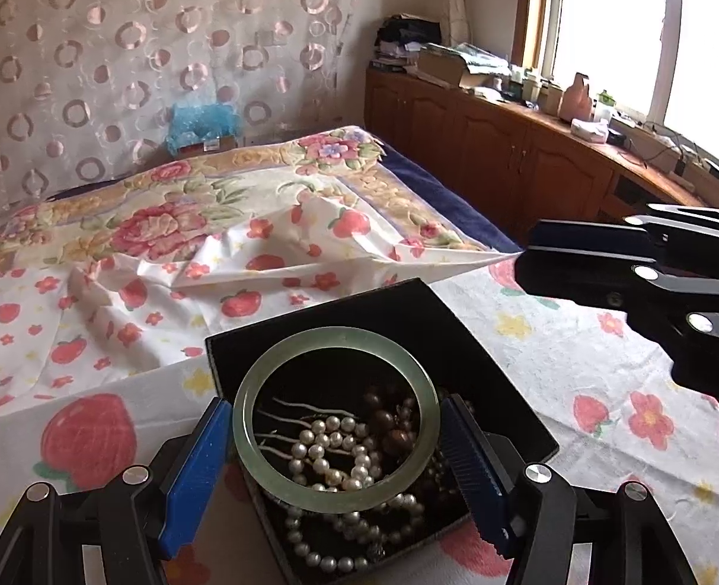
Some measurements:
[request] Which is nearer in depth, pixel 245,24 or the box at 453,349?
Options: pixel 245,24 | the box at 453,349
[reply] the box at 453,349
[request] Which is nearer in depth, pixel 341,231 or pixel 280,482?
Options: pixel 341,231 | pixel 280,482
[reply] pixel 280,482
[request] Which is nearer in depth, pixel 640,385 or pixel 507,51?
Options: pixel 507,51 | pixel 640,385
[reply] pixel 640,385
